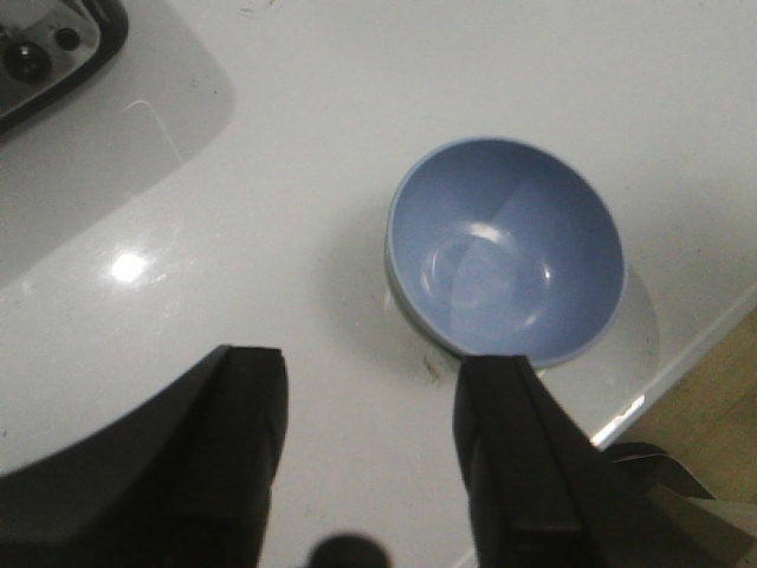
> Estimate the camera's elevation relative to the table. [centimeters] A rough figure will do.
36 cm
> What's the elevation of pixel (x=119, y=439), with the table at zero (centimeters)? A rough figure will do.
28 cm
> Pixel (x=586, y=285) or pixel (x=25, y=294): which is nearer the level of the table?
pixel (x=25, y=294)
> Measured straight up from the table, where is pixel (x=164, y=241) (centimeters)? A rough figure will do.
0 cm
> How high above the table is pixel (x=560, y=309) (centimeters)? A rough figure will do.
3 cm
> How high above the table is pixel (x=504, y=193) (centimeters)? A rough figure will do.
3 cm
